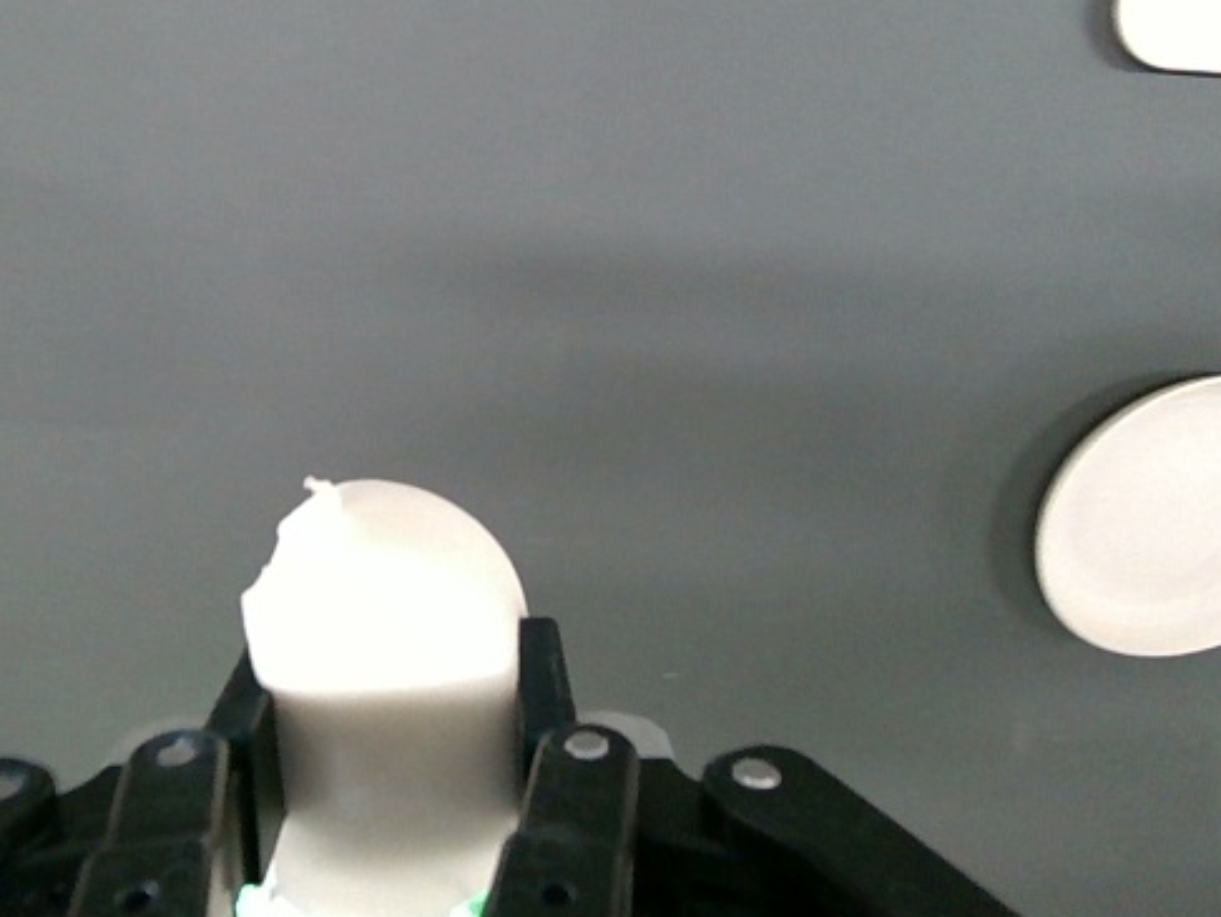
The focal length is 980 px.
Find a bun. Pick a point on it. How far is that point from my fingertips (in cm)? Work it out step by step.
Where the fingertips would meet: pixel (409, 715), depth ≈ 16.4 cm
Bun: pixel (388, 601), depth ≈ 12.8 cm
Ahead = object depth − fingertip depth = 12.8 − 16.4 = -3.6 cm
Right of the fingertips ≈ 0.0 cm
Down from the fingertips ≈ -2.9 cm
Distance = √(ahead² + right² + down²) = √((-3.6)² + 0.0² + (-2.9)²) = 4.6 cm
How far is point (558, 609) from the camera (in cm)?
62.2
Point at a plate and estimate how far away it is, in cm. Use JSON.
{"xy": [1159, 548], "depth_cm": 61.8}
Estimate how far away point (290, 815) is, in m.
0.137
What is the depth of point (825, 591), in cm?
62.5
